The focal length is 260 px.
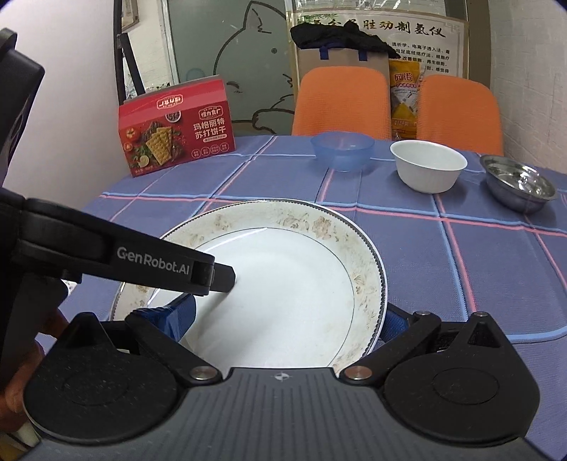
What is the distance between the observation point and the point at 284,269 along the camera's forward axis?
167mm

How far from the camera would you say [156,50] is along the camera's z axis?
54.79 inches

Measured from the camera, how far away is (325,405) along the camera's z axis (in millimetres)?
46

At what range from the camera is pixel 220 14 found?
1.164 meters

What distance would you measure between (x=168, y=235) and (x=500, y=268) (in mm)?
308

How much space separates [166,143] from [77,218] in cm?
47.0

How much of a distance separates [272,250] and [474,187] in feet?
1.148

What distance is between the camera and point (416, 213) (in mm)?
293

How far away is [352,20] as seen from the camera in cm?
99.7

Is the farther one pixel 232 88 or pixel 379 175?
pixel 232 88

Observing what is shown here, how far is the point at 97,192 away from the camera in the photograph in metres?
0.605

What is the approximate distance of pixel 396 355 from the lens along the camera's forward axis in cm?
6.3

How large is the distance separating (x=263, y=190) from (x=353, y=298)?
0.851ft

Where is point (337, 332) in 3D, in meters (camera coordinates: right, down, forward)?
(0.026, 0.050, 0.125)

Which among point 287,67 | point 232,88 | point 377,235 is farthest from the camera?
point 232,88

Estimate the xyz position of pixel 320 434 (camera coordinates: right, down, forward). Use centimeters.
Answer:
(0.7, 3.7, 3.8)

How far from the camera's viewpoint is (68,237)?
65 mm

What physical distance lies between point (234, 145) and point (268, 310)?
17.52 inches

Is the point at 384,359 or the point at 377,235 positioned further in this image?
the point at 377,235

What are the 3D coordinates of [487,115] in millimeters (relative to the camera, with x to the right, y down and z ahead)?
(764, -441, 709)

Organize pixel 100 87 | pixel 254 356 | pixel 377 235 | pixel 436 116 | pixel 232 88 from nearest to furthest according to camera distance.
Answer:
pixel 254 356
pixel 377 235
pixel 100 87
pixel 436 116
pixel 232 88

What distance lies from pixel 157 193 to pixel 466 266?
17.57 inches
